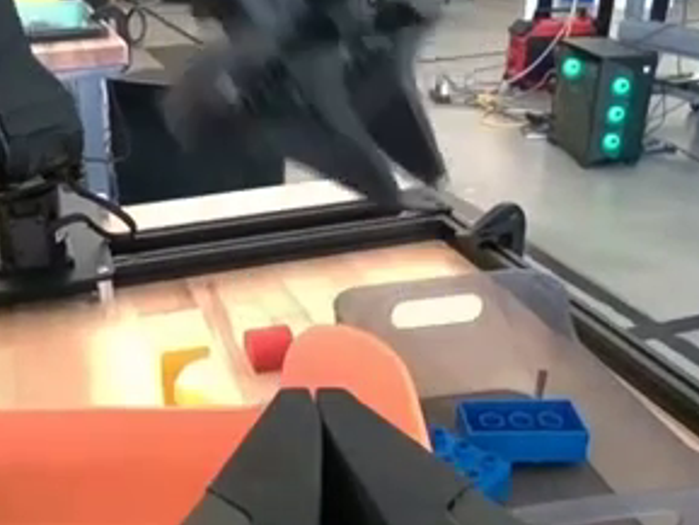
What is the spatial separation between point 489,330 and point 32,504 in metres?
0.282

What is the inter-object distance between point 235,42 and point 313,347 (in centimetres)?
13.6

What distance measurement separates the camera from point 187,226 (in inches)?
27.83

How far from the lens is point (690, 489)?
12.61 inches

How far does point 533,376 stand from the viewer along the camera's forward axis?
0.489m

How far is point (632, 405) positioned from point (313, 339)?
191 mm

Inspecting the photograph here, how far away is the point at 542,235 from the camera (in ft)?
9.532

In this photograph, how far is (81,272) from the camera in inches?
23.62

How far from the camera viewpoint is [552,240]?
288.6 cm

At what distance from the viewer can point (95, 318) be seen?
580 millimetres

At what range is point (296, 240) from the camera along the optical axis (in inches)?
26.95

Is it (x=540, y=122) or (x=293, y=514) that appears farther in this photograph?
(x=540, y=122)

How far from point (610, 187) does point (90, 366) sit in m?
3.132

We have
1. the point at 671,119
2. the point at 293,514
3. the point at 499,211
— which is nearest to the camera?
the point at 293,514

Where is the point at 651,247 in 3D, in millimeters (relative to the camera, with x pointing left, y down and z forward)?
(-1019, -46, 2849)

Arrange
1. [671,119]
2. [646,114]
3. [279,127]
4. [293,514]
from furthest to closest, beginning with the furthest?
1. [671,119]
2. [646,114]
3. [279,127]
4. [293,514]

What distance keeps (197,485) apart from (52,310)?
282 millimetres

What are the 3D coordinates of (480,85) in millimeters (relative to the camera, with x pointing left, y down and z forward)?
(-700, -973, 4510)

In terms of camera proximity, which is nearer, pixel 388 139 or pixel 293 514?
pixel 293 514

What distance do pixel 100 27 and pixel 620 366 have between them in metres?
1.629

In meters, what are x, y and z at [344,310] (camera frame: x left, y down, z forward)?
(0.004, 0.028, 0.453)

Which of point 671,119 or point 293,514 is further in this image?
point 671,119

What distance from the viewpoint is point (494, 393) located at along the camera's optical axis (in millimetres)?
488
